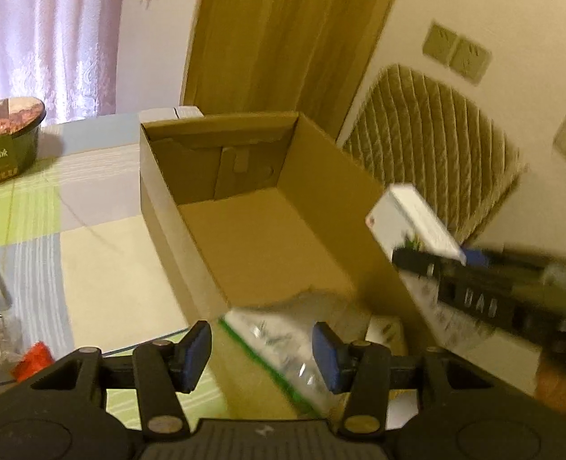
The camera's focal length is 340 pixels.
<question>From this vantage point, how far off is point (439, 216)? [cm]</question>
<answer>70.3 centimetres</answer>
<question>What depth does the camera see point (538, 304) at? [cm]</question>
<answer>11.3 centimetres</answer>
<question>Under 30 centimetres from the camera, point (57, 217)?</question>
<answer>nope</answer>
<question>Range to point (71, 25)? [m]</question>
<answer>0.935 metres</answer>
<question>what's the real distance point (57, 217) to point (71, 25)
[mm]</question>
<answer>1090 millimetres</answer>
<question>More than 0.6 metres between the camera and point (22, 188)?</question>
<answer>nope</answer>
